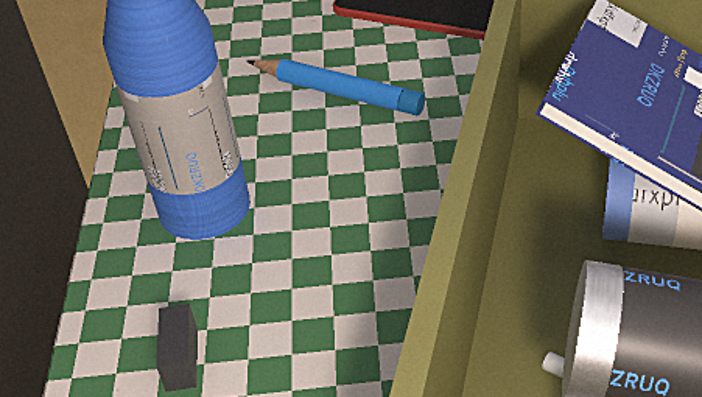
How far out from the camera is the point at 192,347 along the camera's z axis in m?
0.555

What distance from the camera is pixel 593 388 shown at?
15.20 inches

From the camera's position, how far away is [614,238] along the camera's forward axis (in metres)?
0.578

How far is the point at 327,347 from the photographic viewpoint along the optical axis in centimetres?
56.3

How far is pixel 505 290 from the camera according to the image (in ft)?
1.890

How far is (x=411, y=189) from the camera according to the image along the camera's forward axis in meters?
0.651

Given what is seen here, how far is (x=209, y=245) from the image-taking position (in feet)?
2.072

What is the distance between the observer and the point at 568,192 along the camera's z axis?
0.630 metres

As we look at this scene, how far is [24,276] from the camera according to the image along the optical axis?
1269 mm
